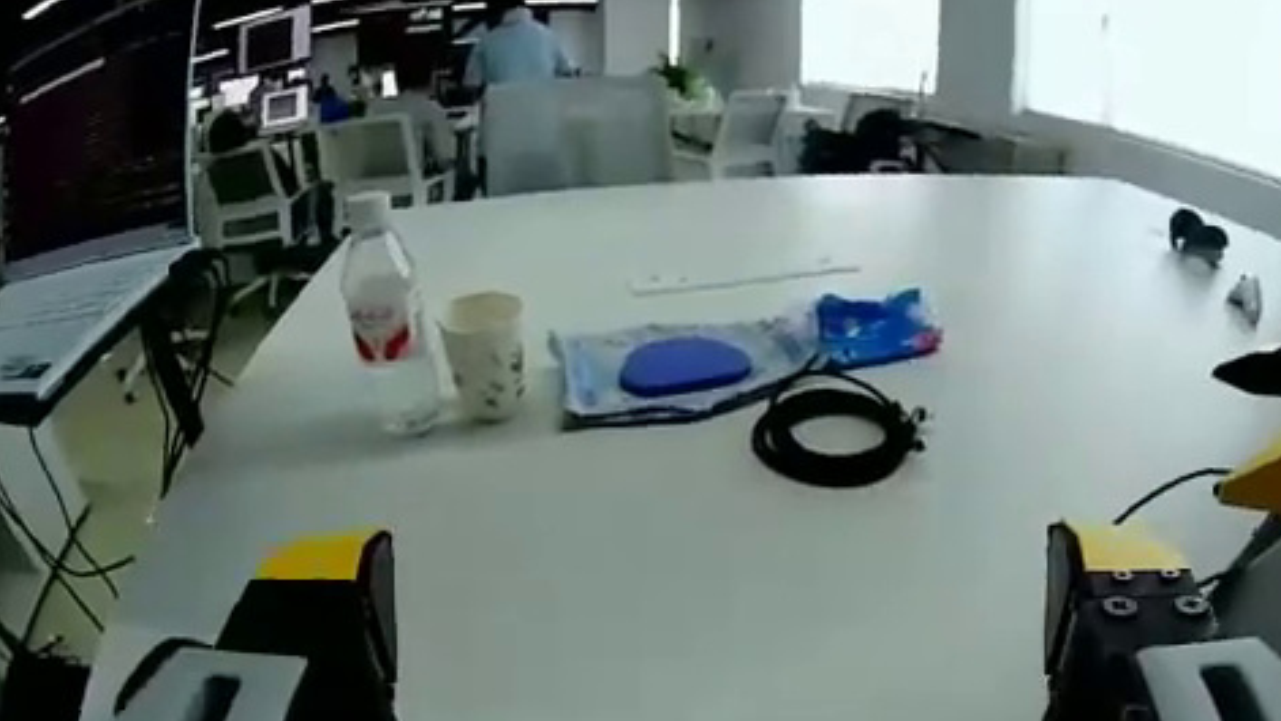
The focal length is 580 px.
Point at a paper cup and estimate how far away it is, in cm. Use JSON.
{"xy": [474, 349], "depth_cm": 37.8}
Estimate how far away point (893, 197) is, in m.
1.146
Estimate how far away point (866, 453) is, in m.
0.362
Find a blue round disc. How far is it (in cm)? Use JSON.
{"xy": [667, 368], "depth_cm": 46.5}
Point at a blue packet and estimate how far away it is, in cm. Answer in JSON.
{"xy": [860, 330], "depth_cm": 53.1}
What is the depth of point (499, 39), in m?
2.370
